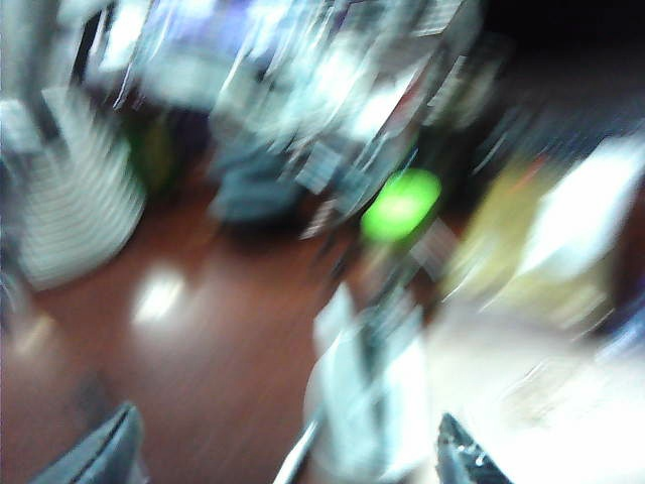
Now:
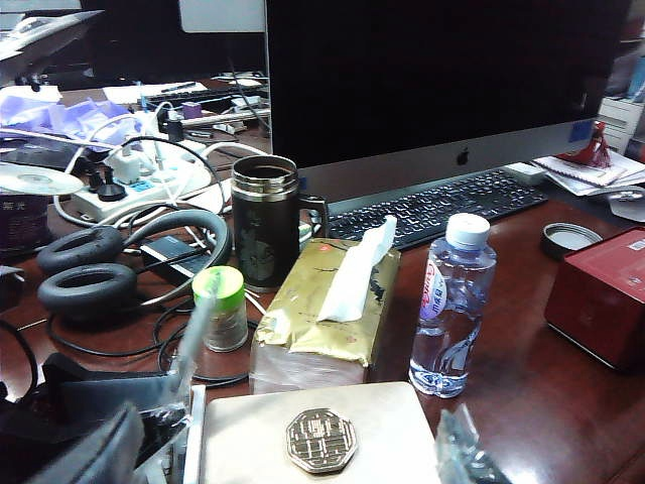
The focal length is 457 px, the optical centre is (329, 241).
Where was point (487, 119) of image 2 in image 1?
out of view
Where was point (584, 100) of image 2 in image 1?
out of view
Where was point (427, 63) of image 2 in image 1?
out of view
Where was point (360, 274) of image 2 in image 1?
[593, 216]
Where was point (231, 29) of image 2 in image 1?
out of view
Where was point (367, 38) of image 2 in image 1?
out of view
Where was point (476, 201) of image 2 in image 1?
out of view
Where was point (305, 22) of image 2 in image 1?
out of view
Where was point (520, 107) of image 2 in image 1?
out of view
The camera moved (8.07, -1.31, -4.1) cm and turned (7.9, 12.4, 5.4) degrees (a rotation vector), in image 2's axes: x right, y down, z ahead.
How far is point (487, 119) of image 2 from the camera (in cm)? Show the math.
In image 1: out of view, so can't triangulate
Estimated depth ≈ 70.9 cm
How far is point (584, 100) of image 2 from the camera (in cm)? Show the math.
In image 1: out of view, so can't triangulate
Estimated depth ≈ 79.2 cm
